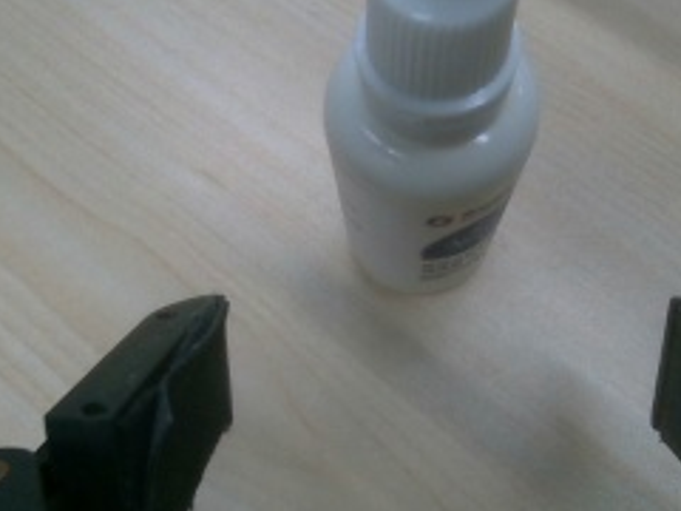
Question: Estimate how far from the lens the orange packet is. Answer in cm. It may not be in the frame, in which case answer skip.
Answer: skip

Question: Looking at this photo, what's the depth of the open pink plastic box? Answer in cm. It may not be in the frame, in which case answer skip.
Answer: skip

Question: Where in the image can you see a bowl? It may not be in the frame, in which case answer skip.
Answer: skip

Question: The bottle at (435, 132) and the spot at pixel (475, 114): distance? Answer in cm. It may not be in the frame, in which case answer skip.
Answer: 0.5cm

